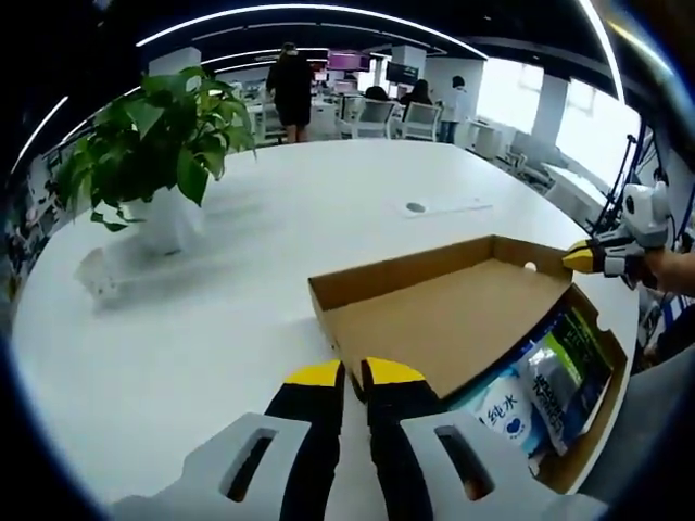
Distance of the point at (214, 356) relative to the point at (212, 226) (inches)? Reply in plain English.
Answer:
Straight-line distance, the point at (212, 226) to the point at (214, 356): 10.7 inches.
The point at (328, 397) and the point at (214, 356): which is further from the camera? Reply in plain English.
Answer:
Measured from the camera, the farther of the point at (328, 397) and the point at (214, 356) is the point at (214, 356).
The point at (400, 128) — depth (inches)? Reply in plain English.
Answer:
The point at (400, 128) is at a depth of 110.0 inches.
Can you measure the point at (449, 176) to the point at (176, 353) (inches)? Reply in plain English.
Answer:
Measured in 3D, the distance from the point at (449, 176) to the point at (176, 353) is 30.2 inches.
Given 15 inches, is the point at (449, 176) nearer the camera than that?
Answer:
no
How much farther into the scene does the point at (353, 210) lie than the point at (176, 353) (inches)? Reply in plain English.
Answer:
The front-to-back separation from the point at (176, 353) back to the point at (353, 210) is 9.6 inches.
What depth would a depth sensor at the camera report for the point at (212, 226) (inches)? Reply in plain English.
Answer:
The picture puts the point at (212, 226) at a depth of 14.8 inches.
